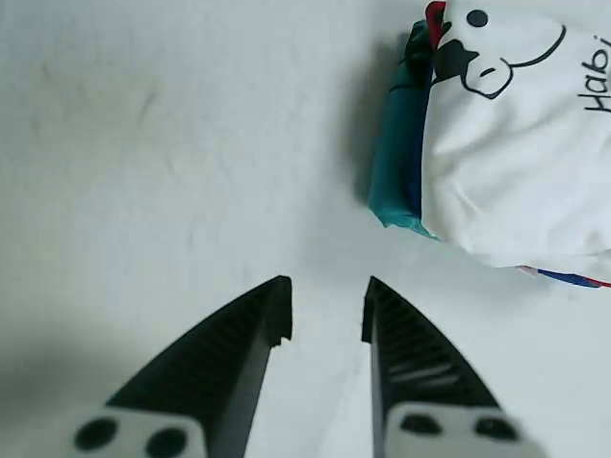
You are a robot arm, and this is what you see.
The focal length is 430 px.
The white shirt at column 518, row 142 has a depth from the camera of 21.6 cm.
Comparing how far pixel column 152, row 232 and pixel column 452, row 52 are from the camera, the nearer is pixel column 452, row 52.
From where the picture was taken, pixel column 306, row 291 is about 28.4 cm away.
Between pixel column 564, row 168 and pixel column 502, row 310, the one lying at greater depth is pixel column 502, row 310.
